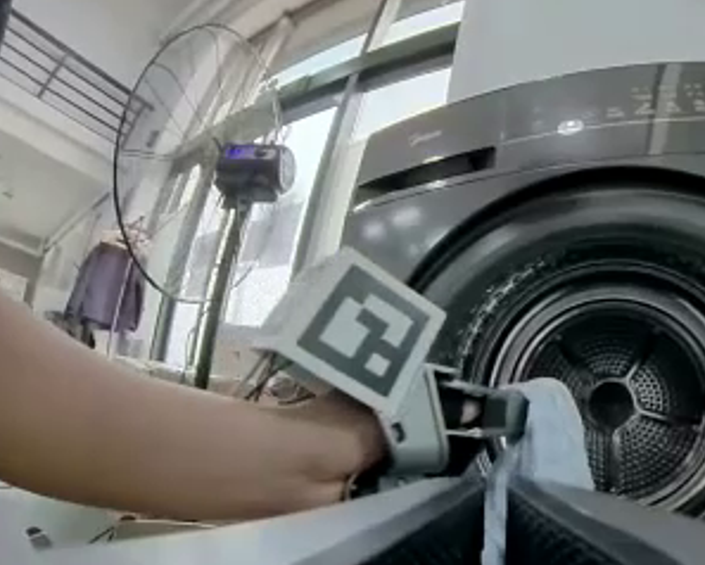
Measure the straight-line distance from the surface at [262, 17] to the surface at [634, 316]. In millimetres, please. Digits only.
4966

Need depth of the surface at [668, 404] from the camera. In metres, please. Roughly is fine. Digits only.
0.48

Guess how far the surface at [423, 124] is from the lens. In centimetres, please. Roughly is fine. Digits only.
42

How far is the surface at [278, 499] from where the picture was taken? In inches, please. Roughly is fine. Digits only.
7

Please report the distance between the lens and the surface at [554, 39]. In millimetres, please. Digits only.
1236

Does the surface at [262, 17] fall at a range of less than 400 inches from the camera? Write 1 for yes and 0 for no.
1

